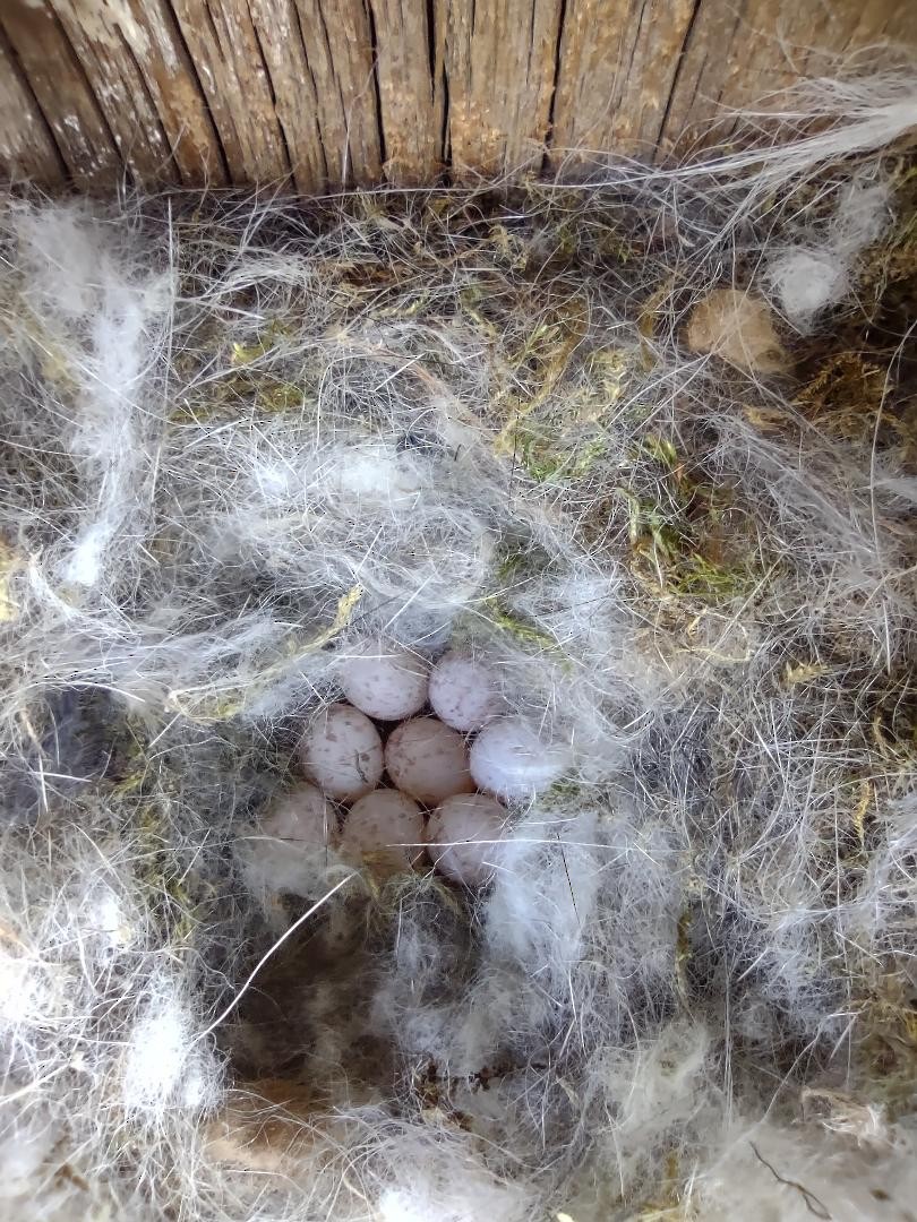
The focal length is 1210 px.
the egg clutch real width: 5 cm
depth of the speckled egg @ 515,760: 19 cm
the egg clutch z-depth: 20 cm
